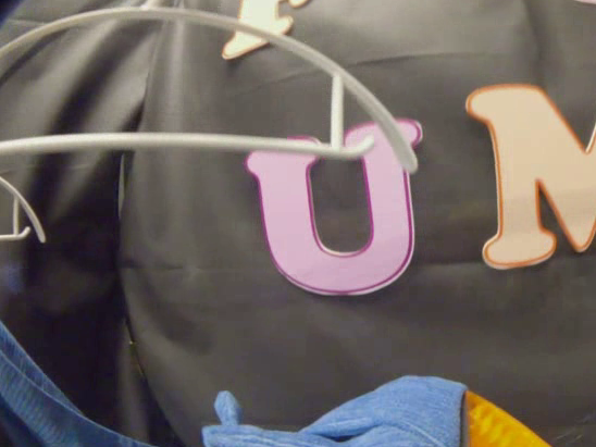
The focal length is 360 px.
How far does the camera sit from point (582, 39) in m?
0.378

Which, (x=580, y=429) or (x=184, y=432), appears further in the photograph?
(x=184, y=432)

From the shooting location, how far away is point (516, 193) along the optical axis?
0.404 meters

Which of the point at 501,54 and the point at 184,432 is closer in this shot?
the point at 501,54

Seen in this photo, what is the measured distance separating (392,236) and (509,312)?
215 mm

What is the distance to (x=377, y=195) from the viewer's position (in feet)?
1.625

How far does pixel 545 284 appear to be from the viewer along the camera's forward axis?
39.0 cm

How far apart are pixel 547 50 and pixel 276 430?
2.915 ft

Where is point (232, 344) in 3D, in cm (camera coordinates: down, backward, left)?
(23.1, -58.5, 13.3)

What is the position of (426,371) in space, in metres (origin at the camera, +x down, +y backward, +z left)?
(0.255, -0.455, -0.179)

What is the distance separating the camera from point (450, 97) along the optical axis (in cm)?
45.2

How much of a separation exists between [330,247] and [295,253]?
58 millimetres

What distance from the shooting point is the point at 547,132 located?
1.261 feet

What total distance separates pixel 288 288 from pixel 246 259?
92mm

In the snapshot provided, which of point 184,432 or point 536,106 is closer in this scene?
point 536,106

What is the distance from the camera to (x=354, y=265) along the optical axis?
0.507m

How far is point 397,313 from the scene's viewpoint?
47.8 cm
